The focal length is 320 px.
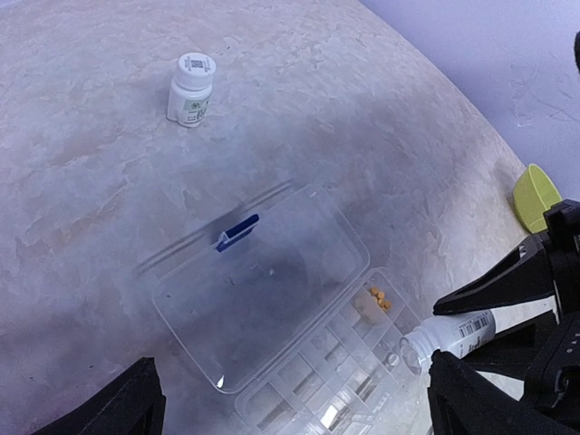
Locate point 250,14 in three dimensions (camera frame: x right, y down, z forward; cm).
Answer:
(-5.0, -25.1, 33.9)

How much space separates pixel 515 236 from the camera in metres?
0.340

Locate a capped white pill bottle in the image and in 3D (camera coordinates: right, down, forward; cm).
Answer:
(190,88), at (-6.4, -8.3, 18.7)

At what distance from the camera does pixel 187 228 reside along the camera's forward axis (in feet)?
0.602

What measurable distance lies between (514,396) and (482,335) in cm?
15.8

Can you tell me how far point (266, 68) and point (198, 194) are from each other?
0.167 metres

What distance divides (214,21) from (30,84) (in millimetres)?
208

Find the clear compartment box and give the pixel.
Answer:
(313,381)

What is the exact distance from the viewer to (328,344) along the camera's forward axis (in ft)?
0.600

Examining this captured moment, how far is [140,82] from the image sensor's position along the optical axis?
22.3 cm

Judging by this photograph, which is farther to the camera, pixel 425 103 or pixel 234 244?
pixel 425 103

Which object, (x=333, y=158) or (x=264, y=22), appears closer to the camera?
(x=333, y=158)

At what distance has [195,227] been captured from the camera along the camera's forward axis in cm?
18.6

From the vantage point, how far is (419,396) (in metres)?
0.187

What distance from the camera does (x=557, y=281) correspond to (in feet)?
0.391

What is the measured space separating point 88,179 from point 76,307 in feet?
0.261

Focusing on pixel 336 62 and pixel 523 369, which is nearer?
pixel 523 369

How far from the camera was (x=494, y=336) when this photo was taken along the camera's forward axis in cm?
15.6

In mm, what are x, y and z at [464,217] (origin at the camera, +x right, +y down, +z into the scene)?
(183, -1, 305)
